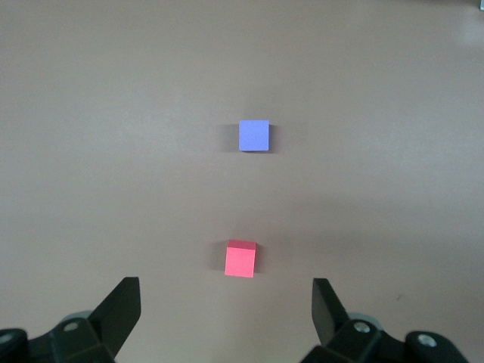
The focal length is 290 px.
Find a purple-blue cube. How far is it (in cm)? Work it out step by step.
Pixel: (255, 135)
Edges: (254, 119), (254, 152)
Size in the image = 152 − 119 = 33 px
True size ≈ 6.6 cm
Depth = focal length × true size / size in the image = 290 × 6.6 / 33 = 58.0 cm
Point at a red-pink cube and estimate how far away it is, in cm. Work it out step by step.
Pixel: (240, 259)
Edges: (238, 276), (242, 240)
Size in the image = √((242 − 238)² + (276 − 240)²) = 36 px
True size ≈ 7.6 cm
Depth = focal length × true size / size in the image = 290 × 7.6 / 36 = 61.2 cm
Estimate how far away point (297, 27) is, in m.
0.63
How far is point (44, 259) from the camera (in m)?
0.69
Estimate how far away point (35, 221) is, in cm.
68.6
